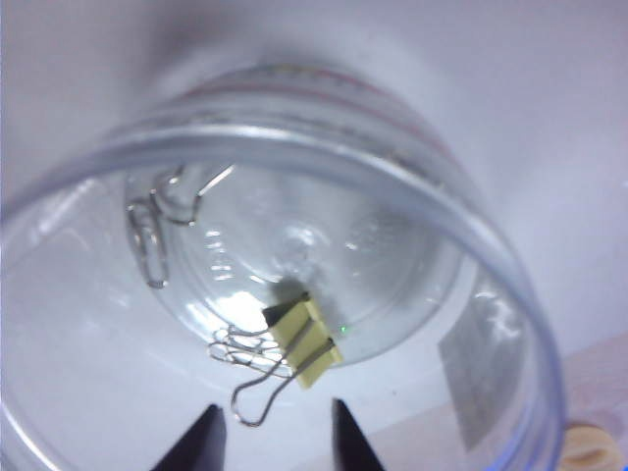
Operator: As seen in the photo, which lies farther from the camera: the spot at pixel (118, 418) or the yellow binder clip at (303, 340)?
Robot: The spot at pixel (118, 418)
